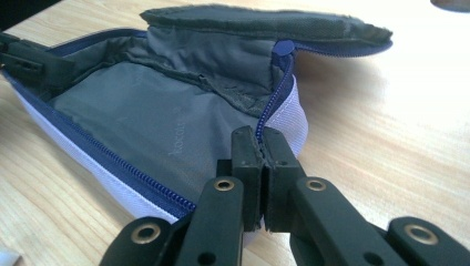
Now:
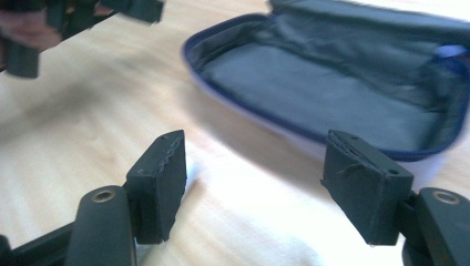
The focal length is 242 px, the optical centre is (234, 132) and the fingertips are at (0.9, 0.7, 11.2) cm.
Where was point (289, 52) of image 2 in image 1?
[154, 70]
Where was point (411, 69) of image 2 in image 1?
[259, 75]
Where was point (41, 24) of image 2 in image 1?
out of view
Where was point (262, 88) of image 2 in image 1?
[114, 117]
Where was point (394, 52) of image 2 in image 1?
[241, 56]
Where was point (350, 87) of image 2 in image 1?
[204, 105]
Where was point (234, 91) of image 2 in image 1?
[80, 127]
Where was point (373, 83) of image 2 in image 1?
[226, 97]
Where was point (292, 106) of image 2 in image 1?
[139, 140]
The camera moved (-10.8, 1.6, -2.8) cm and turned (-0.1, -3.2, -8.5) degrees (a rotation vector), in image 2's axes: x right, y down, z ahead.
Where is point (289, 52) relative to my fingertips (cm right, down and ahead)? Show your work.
In image 1: (154, 70)
Lens distortion: small
With the camera's turn undone = (154, 70) rotated by (0.1, 3.2, 8.5) degrees = (178, 61)
Parallax in x = 178 - 289 = -111 px
Pixels from centre = 178 - 234 = -56 px
Depth = (focal length * move right - pixels from centre * move ahead) / parallax = (242 * (-10.8) - (-56) * (-2.8)) / (-111) = (-2613.6 - 156.8) / (-111) = -2770.4 / (-111) = 25.0 cm
Right of the camera = (x - centre x) * depth / focal length = (289 - 234) * 25.0 / 242 = 5.7 cm
Down from the camera = (y - centre y) * depth / focal length = (52 - 132) * 25.0 / 242 = -8.3 cm
From the fingertips = (right, down, depth) - fingertips = (5.7, -8.3, 25.0) - (0.9, 0.7, 11.2) = (4.8, -9.0, 13.8) cm
Between the fingers? no
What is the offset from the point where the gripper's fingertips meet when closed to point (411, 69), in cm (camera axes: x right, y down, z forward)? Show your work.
In image 1: (259, 75)
Lens distortion: small
With the camera's turn undone = (259, 75) rotated by (0.1, 3.2, 8.5) degrees = (281, 79)
Parallax in x = 281 - 411 = -130 px
Pixels from centre = 281 - 234 = 47 px
Depth = (focal length * move right - pixels from centre * move ahead) / parallax = (242 * (-10.8) - 47 * (-2.8)) / (-130) = (-2613.6 - (-131.6)) / (-130) = -2482 / (-130) = 19.1 cm
Right of the camera ~ 14.2 cm
Down from the camera ~ -5.1 cm
From the fingertips = (right, down, depth) - fingertips = (14.2, -5.1, 19.1) - (0.9, 0.7, 11.2) = (13.3, -5.8, 7.9) cm
Between the fingers? no
